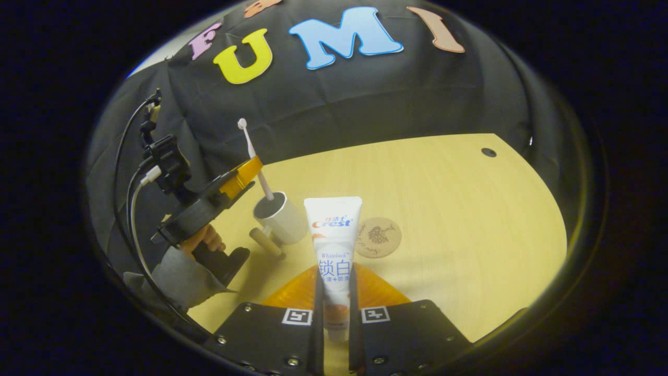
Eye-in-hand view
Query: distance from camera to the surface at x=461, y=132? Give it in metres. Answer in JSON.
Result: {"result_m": 0.498}
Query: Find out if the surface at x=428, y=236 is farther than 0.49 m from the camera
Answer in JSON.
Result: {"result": false}
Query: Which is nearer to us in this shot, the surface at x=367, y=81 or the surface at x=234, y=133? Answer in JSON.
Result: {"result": "surface at x=367, y=81"}
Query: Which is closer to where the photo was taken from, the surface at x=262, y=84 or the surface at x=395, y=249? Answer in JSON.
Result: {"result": "surface at x=395, y=249"}
